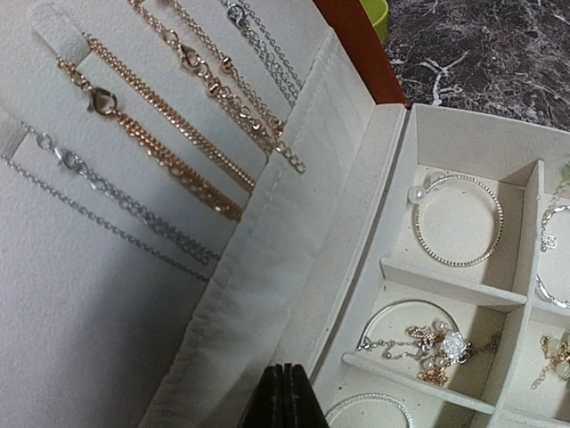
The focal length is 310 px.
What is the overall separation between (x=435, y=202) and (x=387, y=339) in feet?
0.301

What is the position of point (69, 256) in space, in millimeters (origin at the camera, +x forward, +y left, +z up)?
(66, 54, -11)

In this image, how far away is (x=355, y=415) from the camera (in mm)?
146

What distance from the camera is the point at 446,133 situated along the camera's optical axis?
0.156 metres

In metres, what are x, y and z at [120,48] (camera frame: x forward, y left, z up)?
(0.070, 0.045, 0.047)

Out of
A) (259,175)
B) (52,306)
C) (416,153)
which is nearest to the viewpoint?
(52,306)

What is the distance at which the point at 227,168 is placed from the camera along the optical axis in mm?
100

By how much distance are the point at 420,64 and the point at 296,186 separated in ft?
0.728

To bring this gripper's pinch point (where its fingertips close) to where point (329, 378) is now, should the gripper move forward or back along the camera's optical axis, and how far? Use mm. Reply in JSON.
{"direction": "forward", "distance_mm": 38}

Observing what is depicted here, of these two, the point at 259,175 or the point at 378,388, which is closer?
the point at 259,175

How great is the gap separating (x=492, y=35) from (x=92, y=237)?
0.372m

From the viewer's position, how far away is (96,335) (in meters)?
0.070

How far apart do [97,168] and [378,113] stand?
0.478 feet

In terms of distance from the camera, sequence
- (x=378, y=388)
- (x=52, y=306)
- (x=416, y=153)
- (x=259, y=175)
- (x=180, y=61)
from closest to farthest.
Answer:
(x=52, y=306) → (x=180, y=61) → (x=259, y=175) → (x=378, y=388) → (x=416, y=153)

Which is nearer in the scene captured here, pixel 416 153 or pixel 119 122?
pixel 119 122

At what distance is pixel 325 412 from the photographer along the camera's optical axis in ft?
0.496

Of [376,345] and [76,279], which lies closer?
[76,279]

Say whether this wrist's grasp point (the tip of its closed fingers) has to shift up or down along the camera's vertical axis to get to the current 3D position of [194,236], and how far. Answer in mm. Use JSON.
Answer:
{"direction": "up", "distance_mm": 47}

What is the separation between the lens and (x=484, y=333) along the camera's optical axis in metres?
0.133

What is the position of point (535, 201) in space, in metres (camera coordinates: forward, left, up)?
(0.125, -0.140, 0.007)

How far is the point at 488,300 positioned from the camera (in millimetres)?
126

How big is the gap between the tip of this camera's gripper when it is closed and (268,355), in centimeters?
2.4

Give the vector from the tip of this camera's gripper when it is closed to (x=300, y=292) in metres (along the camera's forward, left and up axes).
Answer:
(0.037, -0.008, 0.020)

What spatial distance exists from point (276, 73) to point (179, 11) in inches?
1.83

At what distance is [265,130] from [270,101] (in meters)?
0.012

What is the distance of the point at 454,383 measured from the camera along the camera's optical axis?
0.127 metres

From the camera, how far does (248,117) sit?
0.106 meters
